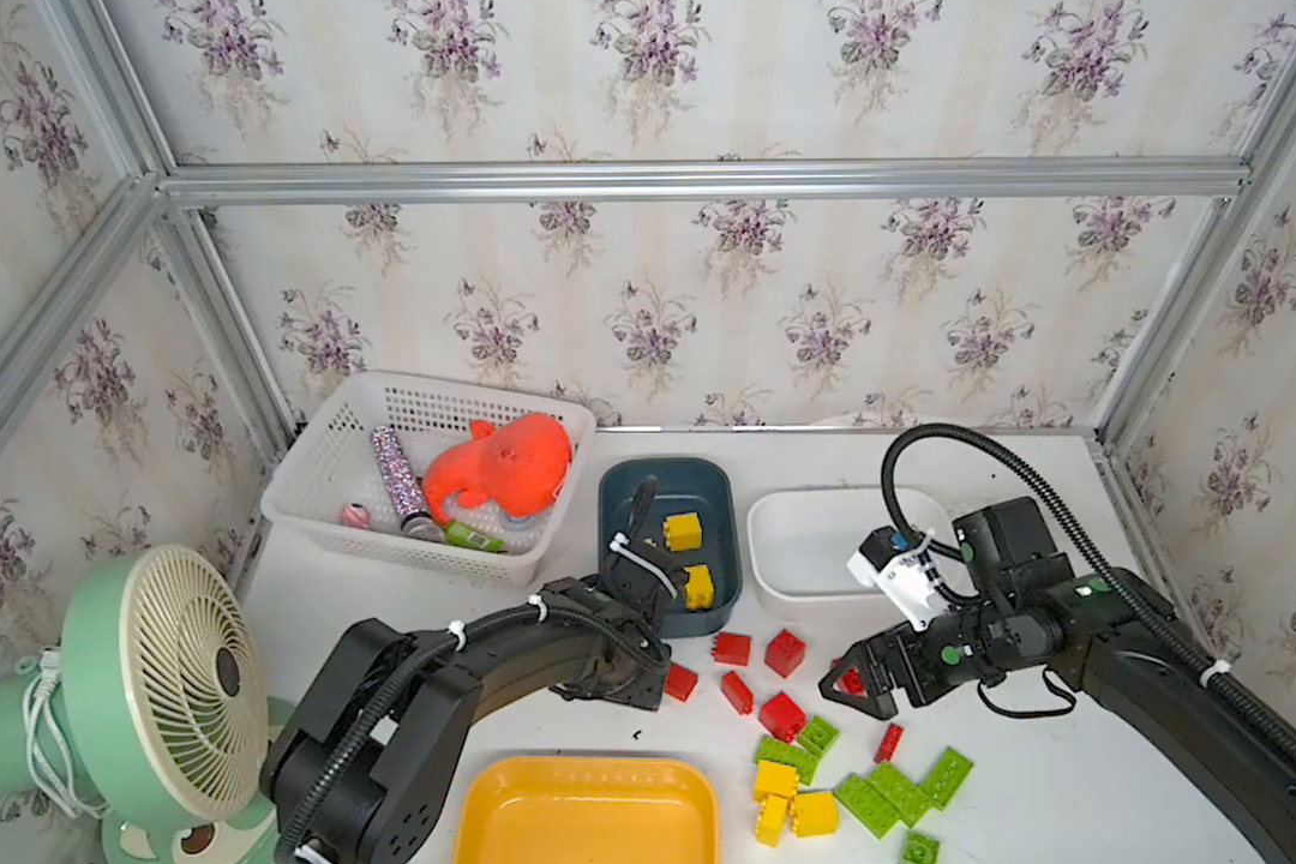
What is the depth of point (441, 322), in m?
1.167
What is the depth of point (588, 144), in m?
1.012
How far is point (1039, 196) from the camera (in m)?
1.047
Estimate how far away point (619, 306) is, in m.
1.166
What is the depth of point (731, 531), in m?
1.057
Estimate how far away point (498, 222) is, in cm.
108.4
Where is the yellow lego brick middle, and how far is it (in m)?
(683, 529), 1.096 m
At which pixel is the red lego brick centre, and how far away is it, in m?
(781, 717), 0.938 m
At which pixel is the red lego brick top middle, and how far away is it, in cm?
(784, 653), 97.7 cm
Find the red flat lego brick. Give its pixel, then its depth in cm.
(732, 688), 96.2 cm
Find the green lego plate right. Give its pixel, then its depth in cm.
(946, 773), 91.4 cm
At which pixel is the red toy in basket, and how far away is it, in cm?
(519, 465), 107.4 cm
